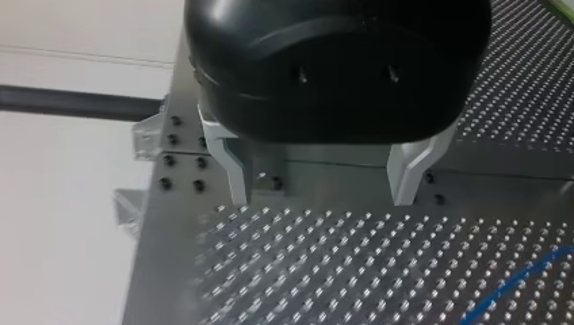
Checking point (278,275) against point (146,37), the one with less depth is point (278,275).
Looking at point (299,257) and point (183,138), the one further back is point (183,138).
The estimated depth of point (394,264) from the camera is 360mm.
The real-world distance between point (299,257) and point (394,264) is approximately 85mm.
